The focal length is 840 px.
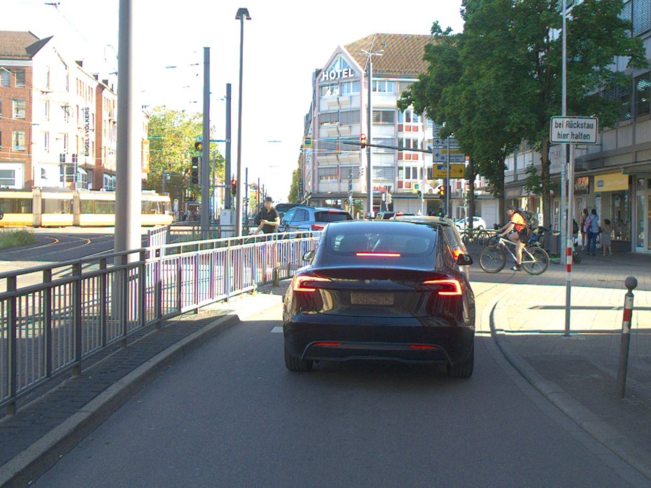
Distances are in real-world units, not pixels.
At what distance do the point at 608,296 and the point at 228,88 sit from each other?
22.2 m

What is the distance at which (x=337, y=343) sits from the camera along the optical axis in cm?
745

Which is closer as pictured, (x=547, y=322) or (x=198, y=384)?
(x=198, y=384)

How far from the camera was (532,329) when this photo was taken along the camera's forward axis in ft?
36.6

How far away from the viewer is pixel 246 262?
1365cm

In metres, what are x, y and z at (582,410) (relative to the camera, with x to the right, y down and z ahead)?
(2.01, 1.25, 6.62)

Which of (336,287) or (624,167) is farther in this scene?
(624,167)

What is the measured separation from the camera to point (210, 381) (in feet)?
25.0

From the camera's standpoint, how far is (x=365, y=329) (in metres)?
7.40

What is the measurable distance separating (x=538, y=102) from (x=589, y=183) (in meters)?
10.3

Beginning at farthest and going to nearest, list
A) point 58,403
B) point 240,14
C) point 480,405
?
point 240,14 → point 480,405 → point 58,403

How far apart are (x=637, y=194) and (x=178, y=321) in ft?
89.9

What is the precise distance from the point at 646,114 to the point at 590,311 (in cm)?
2205

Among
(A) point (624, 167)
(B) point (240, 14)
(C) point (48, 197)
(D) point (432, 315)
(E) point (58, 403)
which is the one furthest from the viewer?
(C) point (48, 197)

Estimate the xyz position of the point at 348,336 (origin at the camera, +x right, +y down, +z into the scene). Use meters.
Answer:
(0.20, 0.79, 7.50)

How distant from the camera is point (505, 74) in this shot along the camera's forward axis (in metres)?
29.3

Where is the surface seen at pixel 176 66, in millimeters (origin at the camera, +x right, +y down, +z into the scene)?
(-4806, -5434, 26924)

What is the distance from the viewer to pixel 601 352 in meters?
9.23

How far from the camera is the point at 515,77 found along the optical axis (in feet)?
99.5

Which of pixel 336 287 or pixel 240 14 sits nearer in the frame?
pixel 336 287

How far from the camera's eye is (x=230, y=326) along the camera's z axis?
11.1 metres

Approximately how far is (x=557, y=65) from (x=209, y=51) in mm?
12582

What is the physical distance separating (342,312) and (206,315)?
13.6ft
